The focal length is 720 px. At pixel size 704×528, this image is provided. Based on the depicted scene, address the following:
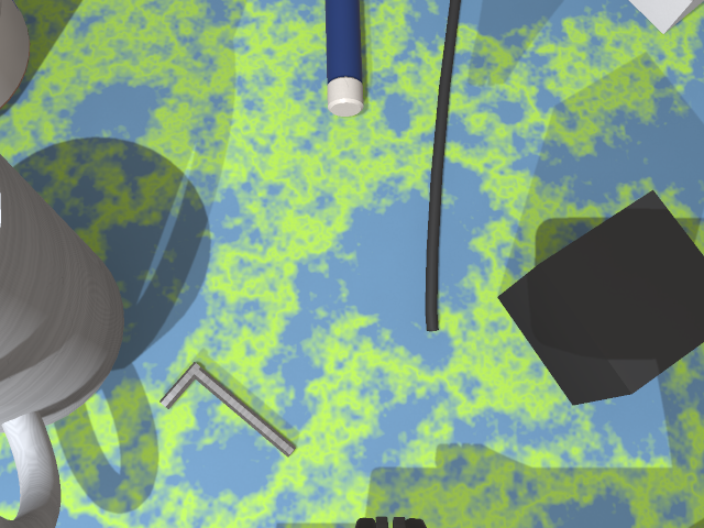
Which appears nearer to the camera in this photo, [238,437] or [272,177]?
[238,437]

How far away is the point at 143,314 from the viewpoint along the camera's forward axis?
23.7cm

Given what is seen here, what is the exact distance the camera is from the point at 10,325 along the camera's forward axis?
0.492ft

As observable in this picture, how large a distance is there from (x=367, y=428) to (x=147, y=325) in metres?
0.079

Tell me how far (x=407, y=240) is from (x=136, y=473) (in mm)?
116

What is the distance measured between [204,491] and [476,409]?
9.1 centimetres

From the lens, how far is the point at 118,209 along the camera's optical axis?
0.246 metres

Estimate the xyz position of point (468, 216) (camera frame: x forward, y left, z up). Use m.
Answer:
(0.255, -0.041, 0.017)

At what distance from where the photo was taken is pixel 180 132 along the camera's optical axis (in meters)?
0.255

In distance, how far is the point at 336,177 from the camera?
25.5 cm

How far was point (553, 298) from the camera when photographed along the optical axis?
0.688 feet

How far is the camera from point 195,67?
262 millimetres

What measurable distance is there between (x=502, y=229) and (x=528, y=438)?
7.2 cm

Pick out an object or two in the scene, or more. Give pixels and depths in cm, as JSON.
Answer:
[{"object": "hex key", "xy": [229, 402], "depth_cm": 22.9}, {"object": "mug", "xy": [0, 326], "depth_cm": 14.6}, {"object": "cube", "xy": [620, 304], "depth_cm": 20.5}]

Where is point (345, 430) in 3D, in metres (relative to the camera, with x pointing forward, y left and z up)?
(0.233, 0.002, -0.054)

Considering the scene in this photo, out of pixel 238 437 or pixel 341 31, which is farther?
pixel 341 31

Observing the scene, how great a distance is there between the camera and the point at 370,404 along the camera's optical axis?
0.235 metres
